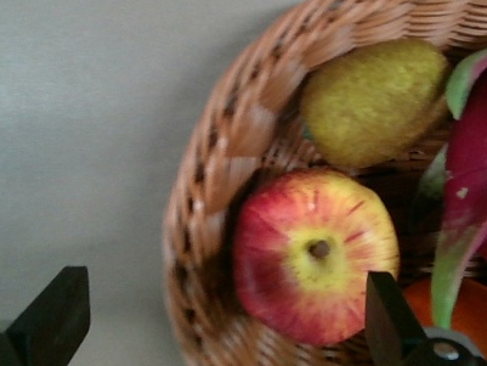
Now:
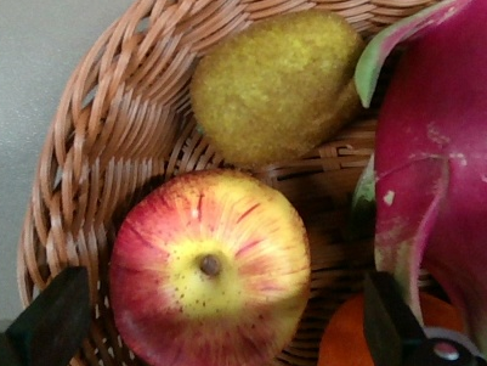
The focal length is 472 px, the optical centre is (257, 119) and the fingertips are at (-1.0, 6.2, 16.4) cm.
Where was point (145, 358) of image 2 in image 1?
[265, 320]
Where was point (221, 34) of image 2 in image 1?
[331, 56]
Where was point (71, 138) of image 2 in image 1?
[213, 138]
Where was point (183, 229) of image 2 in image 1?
[302, 218]
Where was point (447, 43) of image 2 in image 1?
out of view
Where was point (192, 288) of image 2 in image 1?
[305, 267]
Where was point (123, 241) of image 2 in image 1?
[249, 225]
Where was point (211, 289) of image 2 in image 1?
[320, 268]
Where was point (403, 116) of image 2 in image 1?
[483, 128]
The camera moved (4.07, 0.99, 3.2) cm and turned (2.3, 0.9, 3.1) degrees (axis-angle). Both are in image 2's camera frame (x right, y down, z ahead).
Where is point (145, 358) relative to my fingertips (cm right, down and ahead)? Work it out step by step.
In image 1: (265, 320)
Lens distortion: small
Corrected for the turn = (265, 320) rotated by (-2.3, -0.9, -3.1) degrees = (269, 342)
Shift in x = 269 - 145 = 124 px
Pixels from centre = 269 - 257 = 12 px
Depth = (focal length * move right - pixels from centre * move ahead) / shift = (472 * 4.07 - 12 * 3.2) / 124 = (1921.04 - 38.4) / 124 = 1882.64 / 124 = 15.2 cm
Right of the camera = (x - centre x) * depth / focal length = (145 - 257) * 15.2 / 472 = -3.6 cm
Down from the camera = (y - centre y) * depth / focal length = (358 - 119) * 15.2 / 472 = 7.7 cm
Offset = (right, down, depth) - fingertips = (-3.6, 7.7, 15.2) - (-1.0, 6.2, 16.4) = (-2.6, 1.5, -1.2) cm
If I closed now, would that point be between the fingertips? maybe
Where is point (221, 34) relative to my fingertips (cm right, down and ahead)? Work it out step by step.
In image 1: (331, 56)
Lens distortion: small
Corrected for the turn = (331, 56) rotated by (-2.3, -0.9, -3.1) degrees = (320, 72)
Shift in x = 320 - 221 = 99 px
Pixels from centre = 320 - 257 = 63 px
Depth = (focal length * move right - pixels from centre * move ahead) / shift = (472 * 4.07 - 63 * 3.2) / 99 = (1921.04 - 201.6) / 99 = 1719.44 / 99 = 17.4 cm
Right of the camera = (x - centre x) * depth / focal length = (221 - 257) * 17.4 / 472 = -1.3 cm
Down from the camera = (y - centre y) * depth / focal length = (34 - 119) * 17.4 / 472 = -3.1 cm
Offset = (right, down, depth) - fingertips = (-1.3, -3.1, 17.4) - (-1.0, 6.2, 16.4) = (-0.3, -9.3, 1.0) cm
If I closed now, would that point be between the fingertips? no
